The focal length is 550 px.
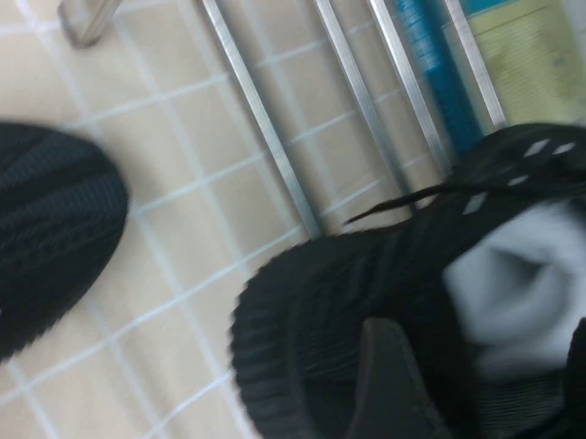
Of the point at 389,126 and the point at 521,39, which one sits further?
the point at 521,39

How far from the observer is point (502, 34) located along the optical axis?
0.41 meters

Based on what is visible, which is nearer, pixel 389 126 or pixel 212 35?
pixel 212 35

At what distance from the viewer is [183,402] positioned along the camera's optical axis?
0.876 ft

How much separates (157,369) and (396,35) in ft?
0.89

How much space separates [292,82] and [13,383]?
0.721 feet

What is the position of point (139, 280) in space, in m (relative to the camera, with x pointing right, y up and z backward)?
(-0.074, -0.030, -0.262)

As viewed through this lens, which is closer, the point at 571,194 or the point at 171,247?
the point at 571,194

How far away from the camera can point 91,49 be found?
0.871 ft

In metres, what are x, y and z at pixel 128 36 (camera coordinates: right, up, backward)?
(-0.083, 0.092, -0.277)

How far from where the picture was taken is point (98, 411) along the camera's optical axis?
9.59 inches

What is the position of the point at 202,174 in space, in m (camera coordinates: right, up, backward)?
(-0.048, 0.024, -0.290)

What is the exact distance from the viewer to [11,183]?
18.9 cm

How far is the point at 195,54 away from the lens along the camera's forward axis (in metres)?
0.30

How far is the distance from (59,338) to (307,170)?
167 mm

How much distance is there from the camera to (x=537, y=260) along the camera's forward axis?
22.1 centimetres

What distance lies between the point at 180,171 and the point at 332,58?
13.6 cm

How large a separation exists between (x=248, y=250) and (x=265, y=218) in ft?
0.07

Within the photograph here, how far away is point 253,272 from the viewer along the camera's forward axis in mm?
300

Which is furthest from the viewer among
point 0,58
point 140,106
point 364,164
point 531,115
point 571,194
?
point 531,115

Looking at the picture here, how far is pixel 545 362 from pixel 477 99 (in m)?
0.22

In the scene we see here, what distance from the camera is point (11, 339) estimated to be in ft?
0.64

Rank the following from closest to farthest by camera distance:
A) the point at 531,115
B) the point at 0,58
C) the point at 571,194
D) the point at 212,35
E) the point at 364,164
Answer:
1. the point at 571,194
2. the point at 0,58
3. the point at 212,35
4. the point at 364,164
5. the point at 531,115
